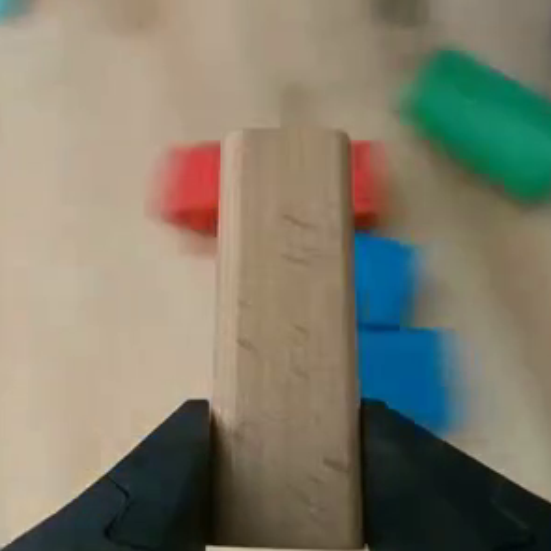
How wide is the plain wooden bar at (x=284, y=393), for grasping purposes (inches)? approx. 0.9 in
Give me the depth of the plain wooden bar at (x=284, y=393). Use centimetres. approx. 10.0 cm
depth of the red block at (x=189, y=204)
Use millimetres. approx. 219 mm
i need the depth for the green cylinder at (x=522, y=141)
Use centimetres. approx. 19.4 cm
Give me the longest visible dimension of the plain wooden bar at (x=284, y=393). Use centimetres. approx. 7.1 cm
